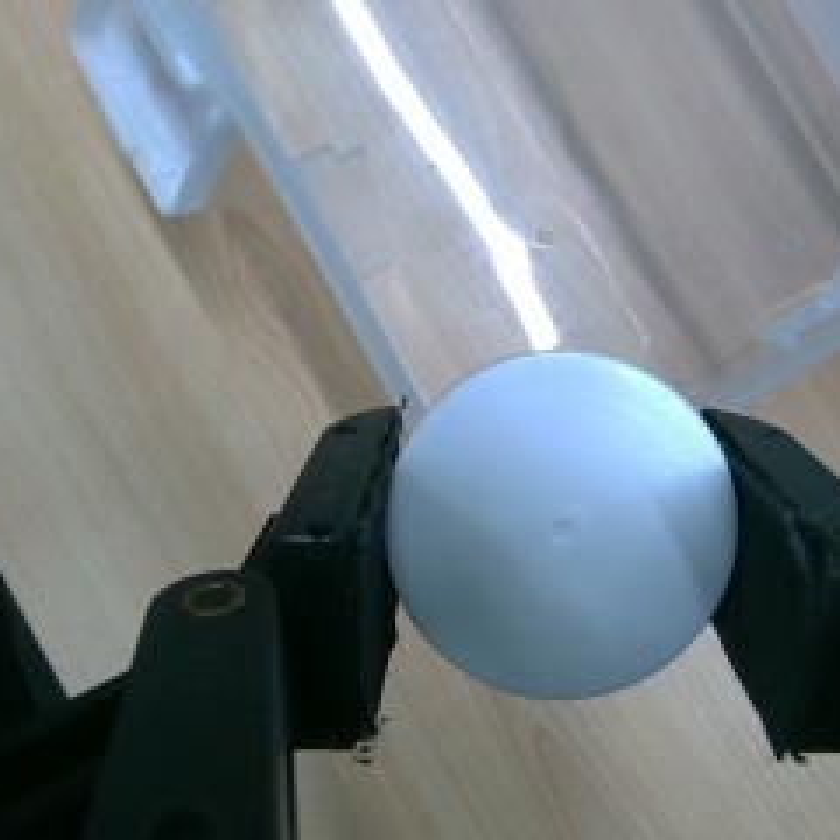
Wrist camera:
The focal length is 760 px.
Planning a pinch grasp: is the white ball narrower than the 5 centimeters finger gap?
Yes.

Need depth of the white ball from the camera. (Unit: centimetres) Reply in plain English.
Roughly 8.4 centimeters from the viewpoint.

